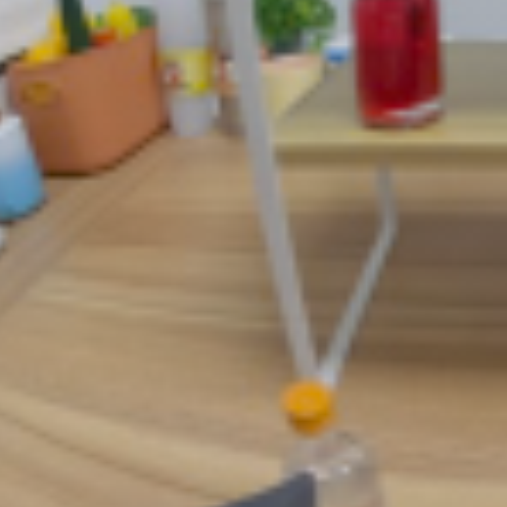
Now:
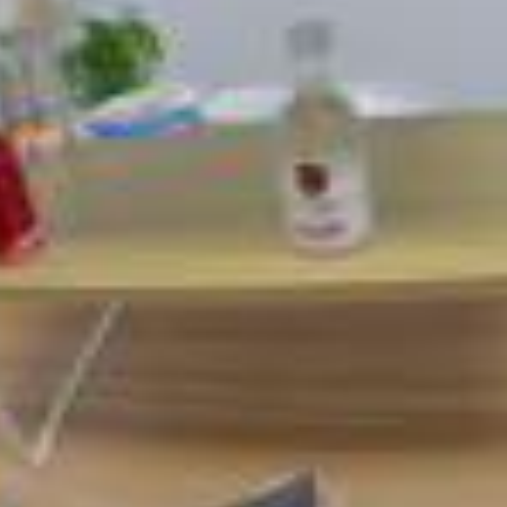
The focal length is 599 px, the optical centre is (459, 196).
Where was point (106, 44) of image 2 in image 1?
[277, 7]
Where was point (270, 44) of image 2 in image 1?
hidden
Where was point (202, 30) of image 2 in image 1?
hidden
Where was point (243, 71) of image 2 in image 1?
hidden
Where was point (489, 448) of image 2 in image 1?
out of view
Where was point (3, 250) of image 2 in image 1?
[403, 108]
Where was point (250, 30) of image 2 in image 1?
hidden
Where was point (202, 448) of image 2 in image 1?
out of view
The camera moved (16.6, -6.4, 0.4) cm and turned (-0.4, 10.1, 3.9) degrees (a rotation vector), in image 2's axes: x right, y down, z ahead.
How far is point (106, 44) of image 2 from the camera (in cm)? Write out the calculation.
Match in image 1: (277, 7)
Lens distortion: too large to triangulate
Estimated depth: about 126.0 cm
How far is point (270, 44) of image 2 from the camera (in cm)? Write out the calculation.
Match in image 1: hidden, so can't triangulate
Estimated depth: about 201.2 cm
